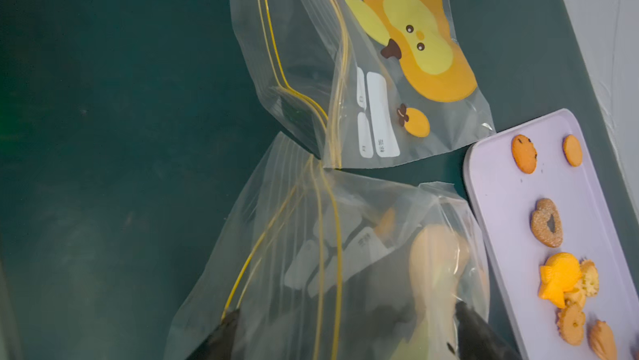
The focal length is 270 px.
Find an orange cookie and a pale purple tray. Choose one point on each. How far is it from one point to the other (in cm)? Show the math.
Orange cookie: pixel (524, 153), depth: about 32.0 cm
Pale purple tray: pixel (506, 192), depth: about 29.5 cm
Offset in the image plane: about 5.5 cm
Depth offset = 32.0 - 29.5 = 2.5 cm
Total distance = sqrt(offset in the image plane^2 + depth offset^2) = sqrt(5.5^2 + 2.5^2) = 6.0 cm
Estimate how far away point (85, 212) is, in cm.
12.5
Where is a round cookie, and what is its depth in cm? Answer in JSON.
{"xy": [546, 222], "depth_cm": 31.5}
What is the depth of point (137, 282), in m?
0.13
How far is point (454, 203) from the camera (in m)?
0.25
